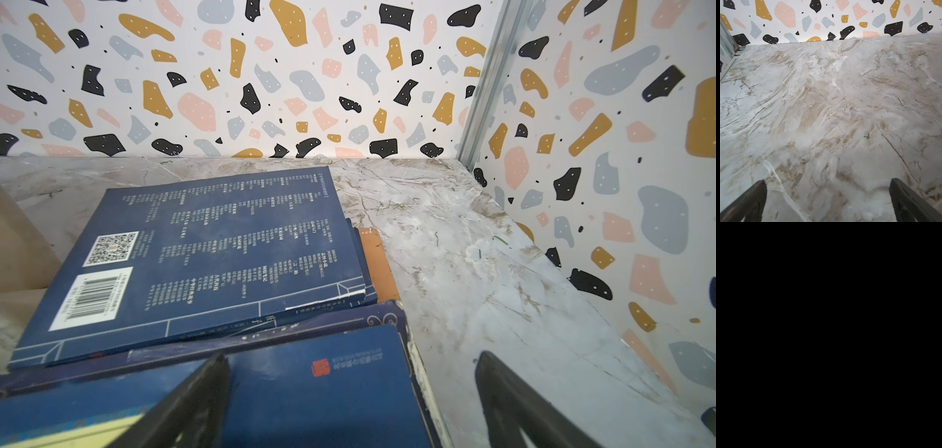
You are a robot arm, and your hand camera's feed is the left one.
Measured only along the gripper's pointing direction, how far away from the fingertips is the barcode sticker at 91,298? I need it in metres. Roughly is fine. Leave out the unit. 0.05
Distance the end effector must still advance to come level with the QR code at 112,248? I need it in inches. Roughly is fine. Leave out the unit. 3
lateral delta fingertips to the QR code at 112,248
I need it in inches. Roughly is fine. left 6
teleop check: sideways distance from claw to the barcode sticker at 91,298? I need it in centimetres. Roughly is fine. left 15
